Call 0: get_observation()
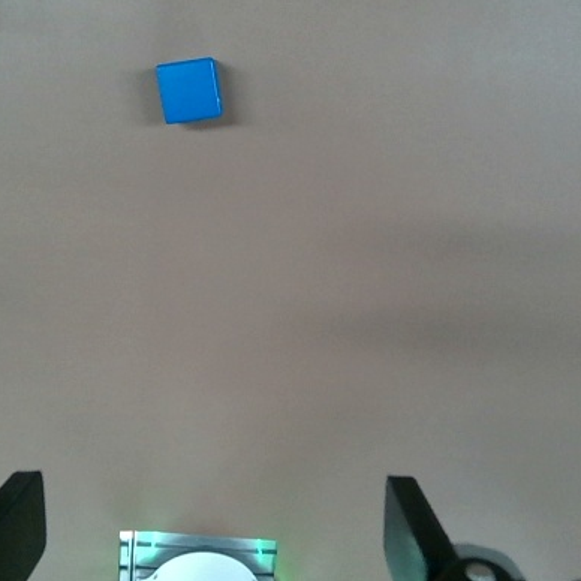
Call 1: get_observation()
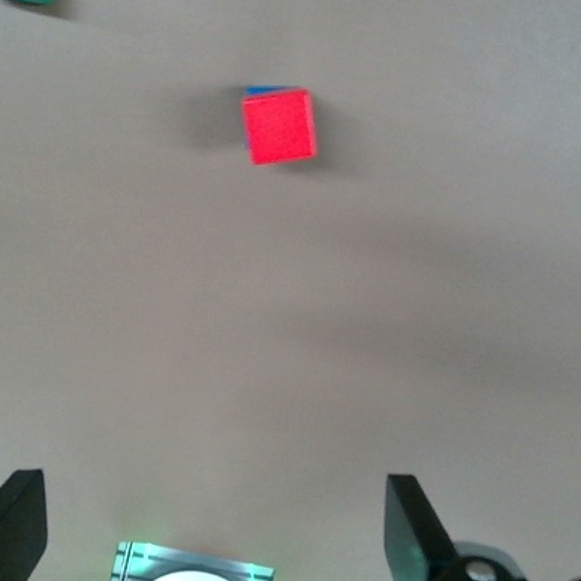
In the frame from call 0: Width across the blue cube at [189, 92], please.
About 5.3 centimetres.
